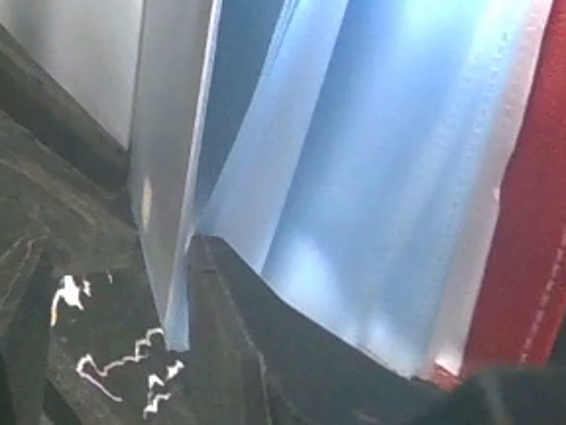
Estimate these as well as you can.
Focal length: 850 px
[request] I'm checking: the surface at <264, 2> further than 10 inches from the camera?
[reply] no
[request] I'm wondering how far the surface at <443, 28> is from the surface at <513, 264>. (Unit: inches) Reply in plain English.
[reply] Straight line: 1.7 inches.
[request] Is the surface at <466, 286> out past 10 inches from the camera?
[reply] no
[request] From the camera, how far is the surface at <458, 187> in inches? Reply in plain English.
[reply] I'd say 6.2 inches.
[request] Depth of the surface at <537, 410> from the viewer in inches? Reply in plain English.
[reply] It's 1.6 inches away.
